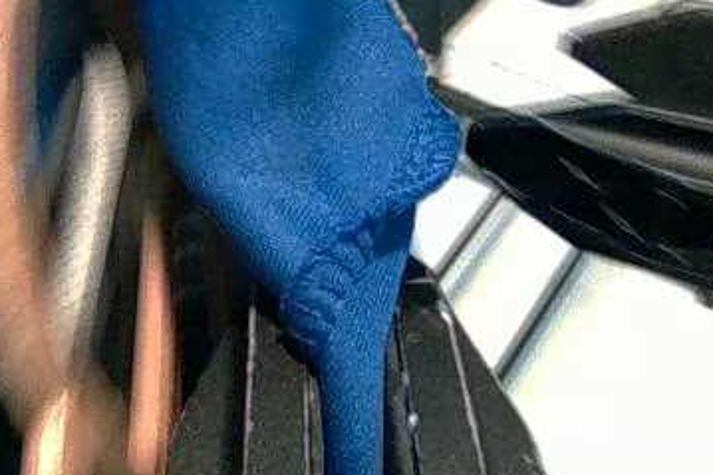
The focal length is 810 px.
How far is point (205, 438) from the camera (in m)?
0.070
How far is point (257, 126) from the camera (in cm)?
8.8
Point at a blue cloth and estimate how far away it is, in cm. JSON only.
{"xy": [300, 122], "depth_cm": 8.8}
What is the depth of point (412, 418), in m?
0.073
